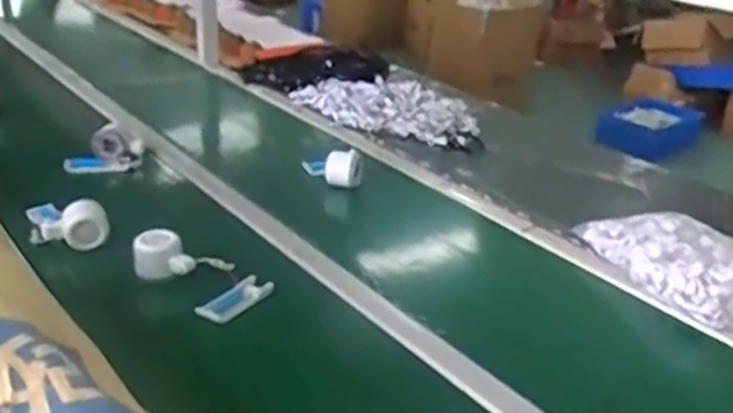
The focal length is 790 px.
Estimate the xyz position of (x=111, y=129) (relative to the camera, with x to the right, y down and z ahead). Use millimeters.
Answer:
(-508, -153, 1592)

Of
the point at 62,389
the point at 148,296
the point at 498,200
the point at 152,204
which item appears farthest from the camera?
the point at 152,204

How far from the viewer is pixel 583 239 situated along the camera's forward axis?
4.095 ft

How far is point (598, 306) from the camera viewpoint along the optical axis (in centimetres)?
113.2

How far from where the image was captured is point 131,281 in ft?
3.91

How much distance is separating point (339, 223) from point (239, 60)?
37.37 inches

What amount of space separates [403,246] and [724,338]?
0.61m

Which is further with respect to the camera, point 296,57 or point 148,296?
point 296,57

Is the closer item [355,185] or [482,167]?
[355,185]

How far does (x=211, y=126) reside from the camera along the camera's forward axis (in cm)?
264.3

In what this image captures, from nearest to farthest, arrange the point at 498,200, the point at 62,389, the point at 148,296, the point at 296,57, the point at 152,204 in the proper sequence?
the point at 62,389
the point at 148,296
the point at 498,200
the point at 152,204
the point at 296,57

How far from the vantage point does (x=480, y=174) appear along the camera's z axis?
1619 mm

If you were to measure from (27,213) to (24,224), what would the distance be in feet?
0.06

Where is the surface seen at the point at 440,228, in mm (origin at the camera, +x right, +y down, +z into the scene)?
(136, 40, 1450)

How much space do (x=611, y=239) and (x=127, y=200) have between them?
3.074ft

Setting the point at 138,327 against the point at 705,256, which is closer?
the point at 705,256

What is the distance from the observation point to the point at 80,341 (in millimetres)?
776

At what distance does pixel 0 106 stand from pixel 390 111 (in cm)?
102.4

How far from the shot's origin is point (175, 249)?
3.629 feet

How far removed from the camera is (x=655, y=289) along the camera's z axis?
108.3cm

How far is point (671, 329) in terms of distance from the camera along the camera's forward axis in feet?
3.45

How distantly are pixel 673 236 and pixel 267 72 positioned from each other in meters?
1.36

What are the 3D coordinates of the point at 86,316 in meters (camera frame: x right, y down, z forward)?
(-0.427, 0.167, 1.226)
